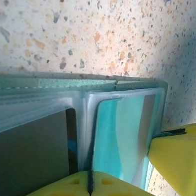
<question>gripper pushed 0.009m where it points... still short of the teal card @ <120, 136>?
1: No 2: Yes</question>
<answer>2</answer>
<question>In the tool frame, what's the up-or-down component of the offset to the teal card @ <120, 136> from the tool axis? No need to be exact.</question>
<answer>0.01m up</answer>
